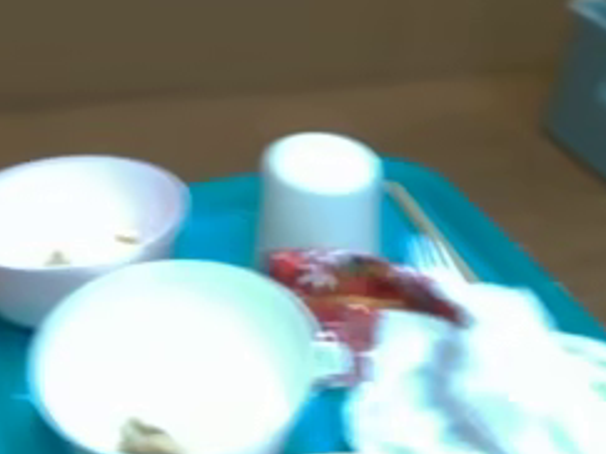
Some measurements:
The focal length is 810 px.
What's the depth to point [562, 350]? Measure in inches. 14.0 inches
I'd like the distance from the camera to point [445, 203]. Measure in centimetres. 52.9 centimetres
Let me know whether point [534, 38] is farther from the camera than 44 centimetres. Yes
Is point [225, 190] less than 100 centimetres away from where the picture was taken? Yes
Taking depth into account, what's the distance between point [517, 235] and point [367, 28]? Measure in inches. 9.3 inches
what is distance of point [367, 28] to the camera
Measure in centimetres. 67.0 centimetres
